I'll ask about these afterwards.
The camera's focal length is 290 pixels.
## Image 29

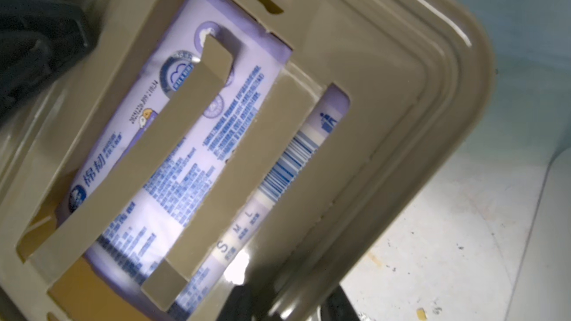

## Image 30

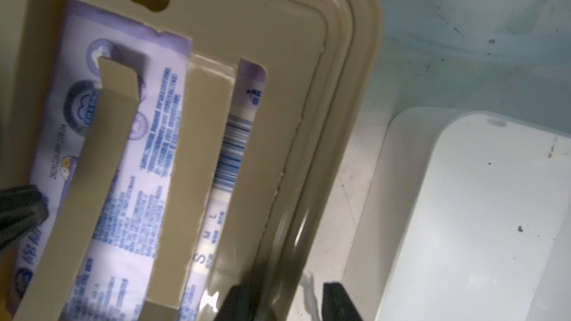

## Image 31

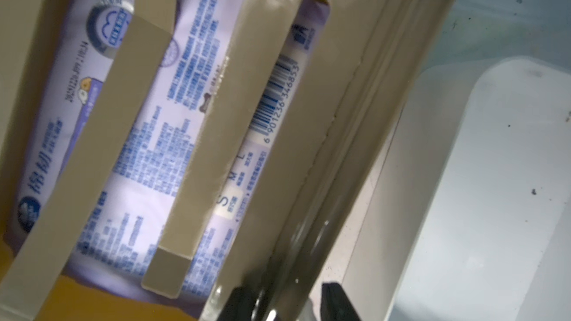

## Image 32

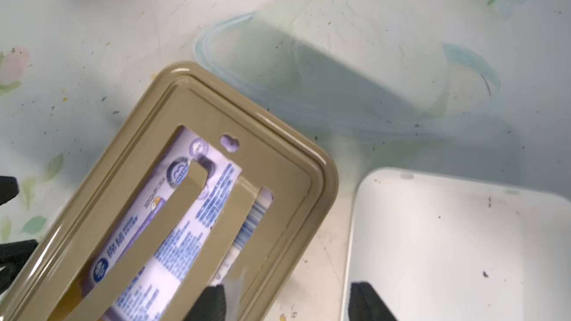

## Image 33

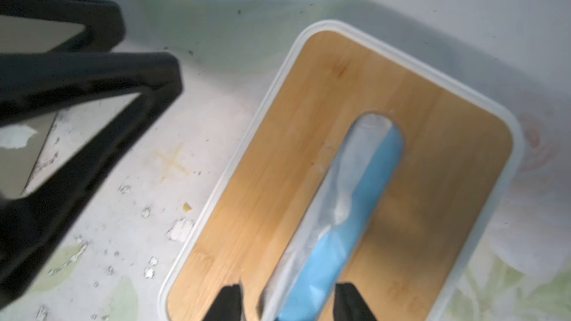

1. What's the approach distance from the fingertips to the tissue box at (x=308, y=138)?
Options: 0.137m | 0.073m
0.073m
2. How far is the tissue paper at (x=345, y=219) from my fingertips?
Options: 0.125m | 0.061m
0.061m
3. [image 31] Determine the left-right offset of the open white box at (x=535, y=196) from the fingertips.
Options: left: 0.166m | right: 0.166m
right: 0.166m
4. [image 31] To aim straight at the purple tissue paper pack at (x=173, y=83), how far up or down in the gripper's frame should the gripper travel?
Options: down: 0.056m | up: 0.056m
up: 0.056m
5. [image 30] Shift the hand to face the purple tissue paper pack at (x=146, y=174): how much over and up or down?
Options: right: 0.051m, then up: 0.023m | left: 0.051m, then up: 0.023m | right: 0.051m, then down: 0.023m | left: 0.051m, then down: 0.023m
left: 0.051m, then up: 0.023m
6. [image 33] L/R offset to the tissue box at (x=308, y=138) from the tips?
right: 0.015m
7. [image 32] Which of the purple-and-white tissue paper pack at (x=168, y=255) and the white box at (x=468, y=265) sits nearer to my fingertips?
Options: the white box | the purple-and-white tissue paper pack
the purple-and-white tissue paper pack
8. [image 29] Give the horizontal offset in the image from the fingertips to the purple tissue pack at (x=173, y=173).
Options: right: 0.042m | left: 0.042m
left: 0.042m
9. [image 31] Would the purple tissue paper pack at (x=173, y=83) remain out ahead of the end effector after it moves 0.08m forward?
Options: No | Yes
No
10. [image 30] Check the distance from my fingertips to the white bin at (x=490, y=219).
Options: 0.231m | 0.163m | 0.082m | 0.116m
0.163m
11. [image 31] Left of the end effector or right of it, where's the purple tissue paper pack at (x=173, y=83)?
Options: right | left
left
